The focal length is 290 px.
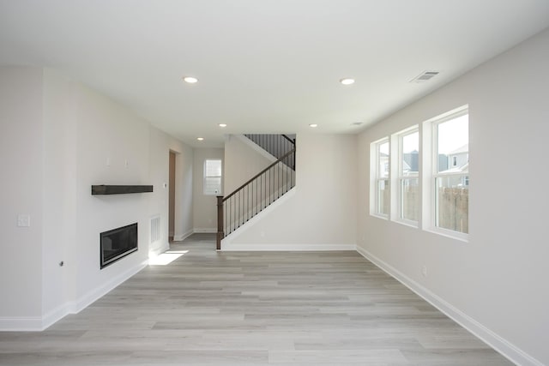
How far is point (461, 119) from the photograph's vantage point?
328cm

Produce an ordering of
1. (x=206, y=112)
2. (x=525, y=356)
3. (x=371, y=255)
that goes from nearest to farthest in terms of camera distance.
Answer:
1. (x=525, y=356)
2. (x=206, y=112)
3. (x=371, y=255)

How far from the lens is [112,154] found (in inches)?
158

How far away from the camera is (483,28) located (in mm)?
2152

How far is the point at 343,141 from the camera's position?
6.54m

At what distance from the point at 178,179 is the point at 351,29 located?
6.62 meters

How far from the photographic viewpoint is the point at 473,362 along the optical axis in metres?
2.37

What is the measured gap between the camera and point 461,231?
3229 mm

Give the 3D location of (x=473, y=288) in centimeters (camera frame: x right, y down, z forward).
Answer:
(199, 105, 285)

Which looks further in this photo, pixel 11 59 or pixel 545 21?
pixel 11 59

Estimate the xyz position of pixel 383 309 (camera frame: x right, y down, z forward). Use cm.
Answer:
(128, 150, 338)

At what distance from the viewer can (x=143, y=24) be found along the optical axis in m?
2.12

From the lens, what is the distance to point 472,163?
2.92 meters

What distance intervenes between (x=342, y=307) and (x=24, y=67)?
14.2 ft

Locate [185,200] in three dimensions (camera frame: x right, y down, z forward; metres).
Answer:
(-2.56, 0.50, 8.26)

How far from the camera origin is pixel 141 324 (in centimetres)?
302

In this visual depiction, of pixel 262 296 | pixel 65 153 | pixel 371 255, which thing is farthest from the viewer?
pixel 371 255

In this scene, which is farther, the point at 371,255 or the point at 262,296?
the point at 371,255

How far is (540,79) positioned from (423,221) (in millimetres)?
2078

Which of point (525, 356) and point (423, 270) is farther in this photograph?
point (423, 270)

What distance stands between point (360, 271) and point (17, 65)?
5.28 metres

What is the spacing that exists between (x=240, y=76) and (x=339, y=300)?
9.74ft

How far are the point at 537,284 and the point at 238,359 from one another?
8.03ft
